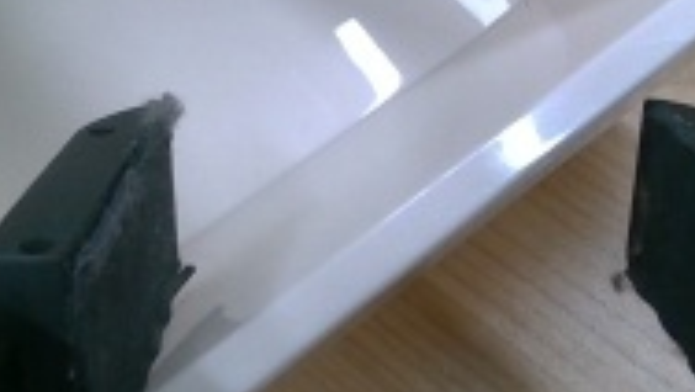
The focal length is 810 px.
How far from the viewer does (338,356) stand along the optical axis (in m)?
0.141

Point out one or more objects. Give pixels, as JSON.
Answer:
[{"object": "white drawer", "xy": [593, 90]}]

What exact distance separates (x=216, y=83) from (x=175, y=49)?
12mm

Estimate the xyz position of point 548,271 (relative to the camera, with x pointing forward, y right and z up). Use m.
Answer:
(0.146, 0.036, -0.013)

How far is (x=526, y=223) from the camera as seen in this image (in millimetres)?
150

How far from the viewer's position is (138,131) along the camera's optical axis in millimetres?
86

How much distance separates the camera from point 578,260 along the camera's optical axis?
147 millimetres

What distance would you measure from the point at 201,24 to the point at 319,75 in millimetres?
28

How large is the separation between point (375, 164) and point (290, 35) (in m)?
0.039

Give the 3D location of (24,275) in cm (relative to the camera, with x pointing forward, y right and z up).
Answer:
(6.5, -2.6, -0.6)

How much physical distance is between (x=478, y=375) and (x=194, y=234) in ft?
0.177

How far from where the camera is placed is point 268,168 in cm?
15.2

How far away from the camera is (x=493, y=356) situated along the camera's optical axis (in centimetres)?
14.0

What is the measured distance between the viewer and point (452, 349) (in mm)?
141

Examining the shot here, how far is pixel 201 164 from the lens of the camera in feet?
0.500
